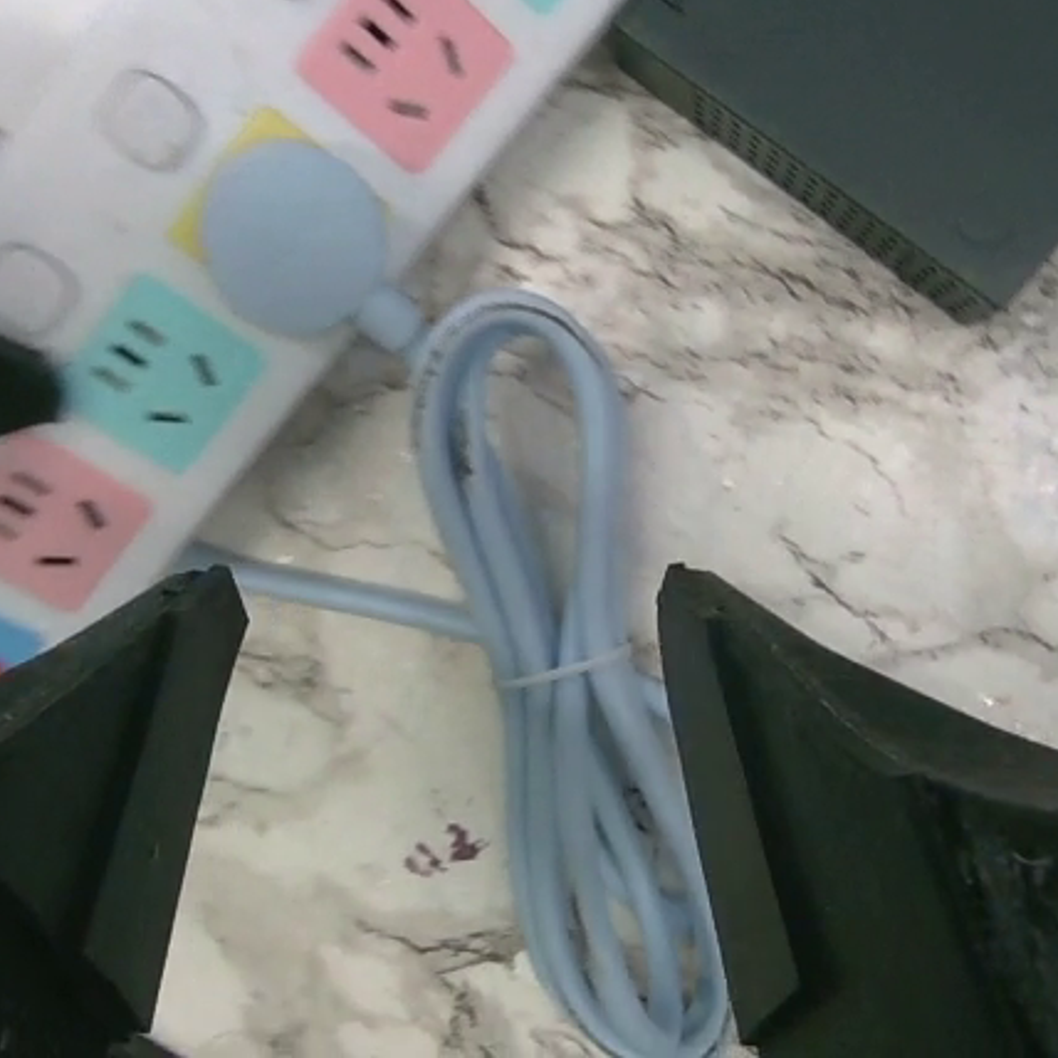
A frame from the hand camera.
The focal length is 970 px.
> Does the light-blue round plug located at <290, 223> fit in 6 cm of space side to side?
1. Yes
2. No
1
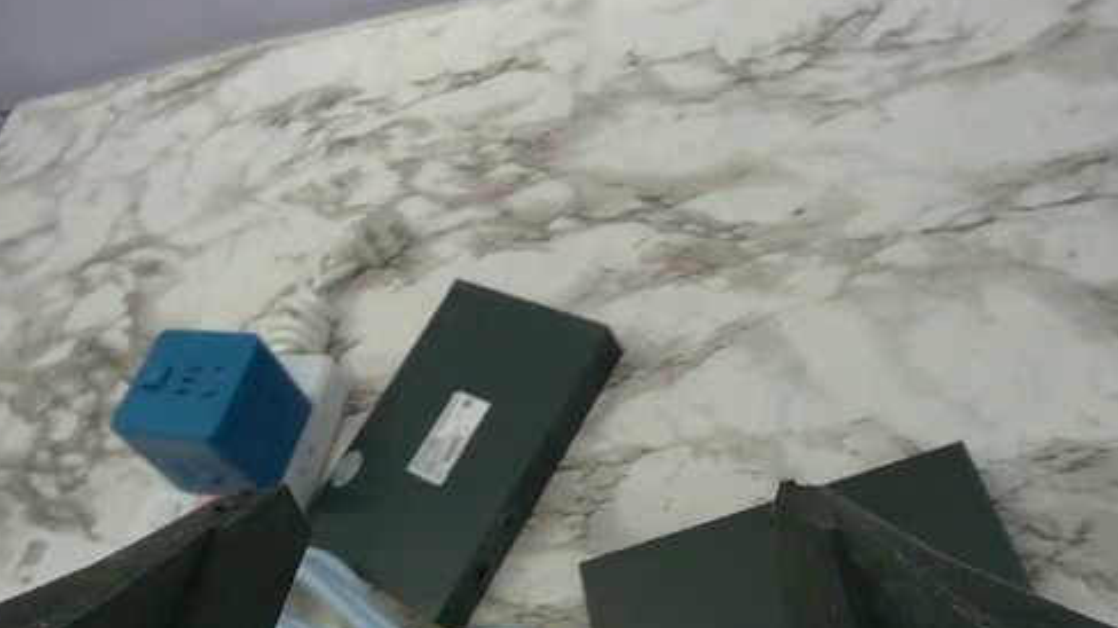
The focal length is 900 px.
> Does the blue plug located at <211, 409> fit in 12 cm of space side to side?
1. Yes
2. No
1
